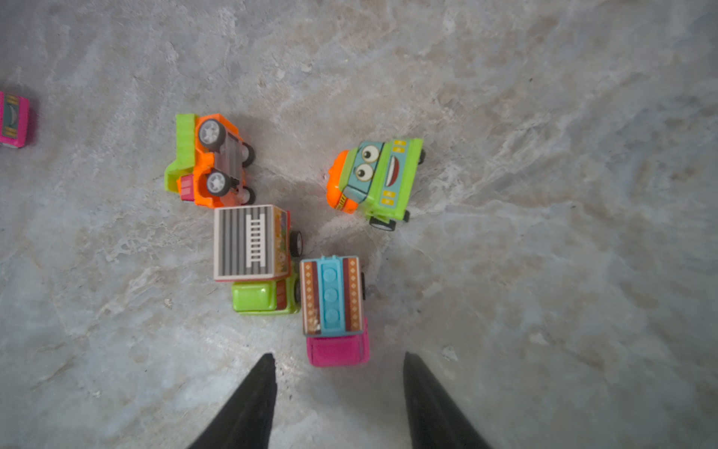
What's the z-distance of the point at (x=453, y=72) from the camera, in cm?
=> 14.2 centimeters
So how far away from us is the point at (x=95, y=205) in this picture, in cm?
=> 15.4 centimeters
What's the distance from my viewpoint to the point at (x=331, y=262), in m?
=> 0.104 meters
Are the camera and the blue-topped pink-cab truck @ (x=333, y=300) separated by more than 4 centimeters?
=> yes
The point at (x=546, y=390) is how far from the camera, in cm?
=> 12.0 centimeters
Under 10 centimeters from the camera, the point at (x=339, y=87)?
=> no
